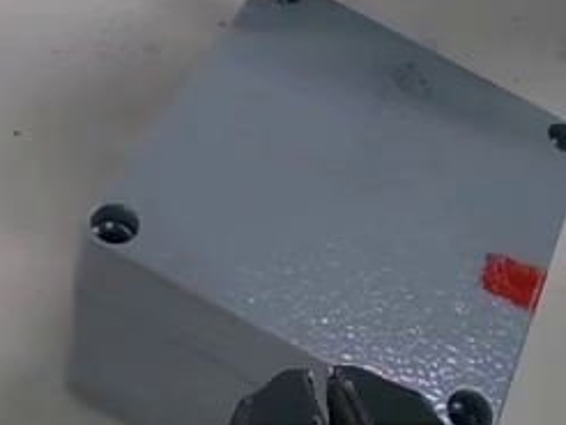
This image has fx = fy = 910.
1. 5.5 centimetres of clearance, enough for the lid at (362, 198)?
no
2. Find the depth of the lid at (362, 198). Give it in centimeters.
The z-distance from the camera to the lid at (362, 198) is 15.5 centimetres.
